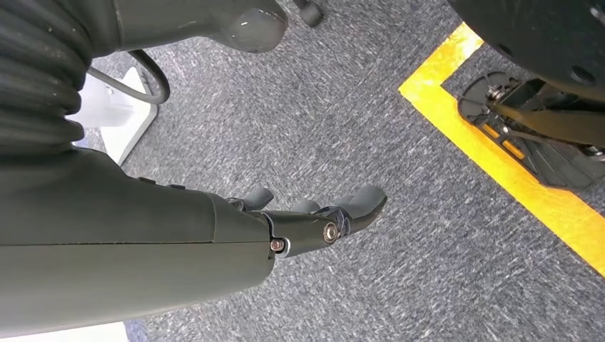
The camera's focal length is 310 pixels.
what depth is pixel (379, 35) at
70.9 cm.

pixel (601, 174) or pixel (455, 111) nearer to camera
Pixel (601, 174).

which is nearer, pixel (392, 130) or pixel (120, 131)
Pixel (392, 130).

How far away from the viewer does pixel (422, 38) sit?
65.7 cm.

